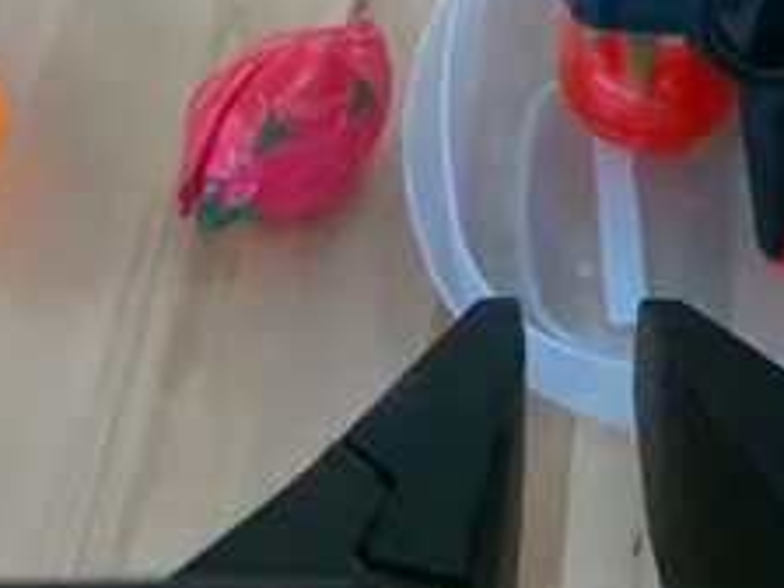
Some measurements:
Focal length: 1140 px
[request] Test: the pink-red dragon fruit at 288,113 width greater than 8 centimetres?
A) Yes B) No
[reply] B)
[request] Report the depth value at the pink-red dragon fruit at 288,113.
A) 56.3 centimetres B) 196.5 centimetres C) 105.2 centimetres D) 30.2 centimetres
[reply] D)
